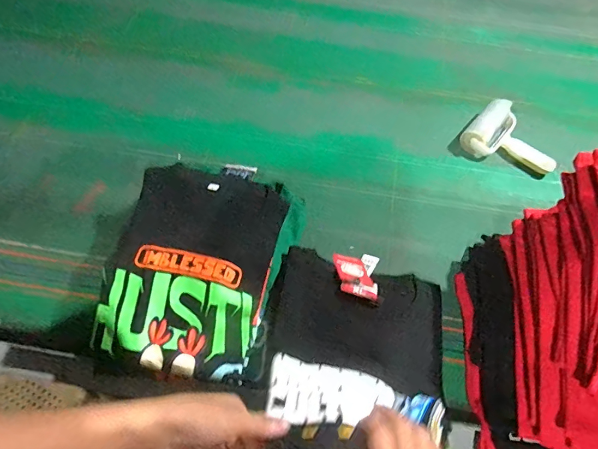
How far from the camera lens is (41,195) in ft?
2.321

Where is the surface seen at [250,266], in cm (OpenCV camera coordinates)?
(-6.6, 5.7, 56.4)

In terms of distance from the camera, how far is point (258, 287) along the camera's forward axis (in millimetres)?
555

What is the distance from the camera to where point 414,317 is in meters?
0.569

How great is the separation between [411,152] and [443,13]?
49.0cm

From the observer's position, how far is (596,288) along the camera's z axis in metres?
0.438

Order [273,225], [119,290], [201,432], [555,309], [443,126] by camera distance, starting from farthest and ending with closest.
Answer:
[443,126] → [273,225] → [119,290] → [555,309] → [201,432]

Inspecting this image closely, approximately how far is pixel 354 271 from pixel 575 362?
0.282 meters

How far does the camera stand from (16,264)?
656 millimetres

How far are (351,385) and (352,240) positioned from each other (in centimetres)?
27.3

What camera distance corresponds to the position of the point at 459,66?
93.0 cm

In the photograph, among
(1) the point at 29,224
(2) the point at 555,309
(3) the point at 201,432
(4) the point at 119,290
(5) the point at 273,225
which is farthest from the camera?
(1) the point at 29,224

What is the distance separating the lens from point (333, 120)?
83.2 cm

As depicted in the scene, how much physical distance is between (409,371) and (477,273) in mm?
207

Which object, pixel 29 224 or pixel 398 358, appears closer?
pixel 398 358

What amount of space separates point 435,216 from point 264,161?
321mm

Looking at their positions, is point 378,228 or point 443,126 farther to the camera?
point 443,126

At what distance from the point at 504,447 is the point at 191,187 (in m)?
0.529

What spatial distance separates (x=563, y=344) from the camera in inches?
18.37

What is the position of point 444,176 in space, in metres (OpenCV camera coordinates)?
(0.271, -0.089, 0.771)

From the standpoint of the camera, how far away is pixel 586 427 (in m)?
0.434

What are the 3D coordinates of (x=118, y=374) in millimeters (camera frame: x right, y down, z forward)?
(-254, 210, 583)
